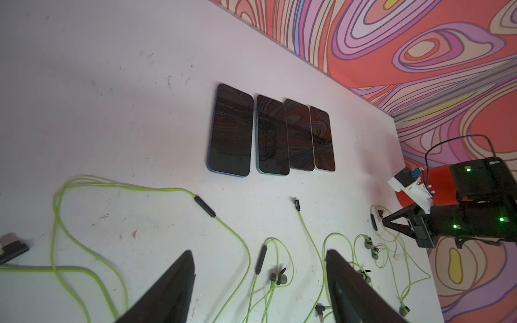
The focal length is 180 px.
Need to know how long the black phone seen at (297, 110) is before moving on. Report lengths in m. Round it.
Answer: Best guess, 0.15 metres.
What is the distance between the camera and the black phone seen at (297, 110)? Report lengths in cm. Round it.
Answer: 41 centimetres or so.
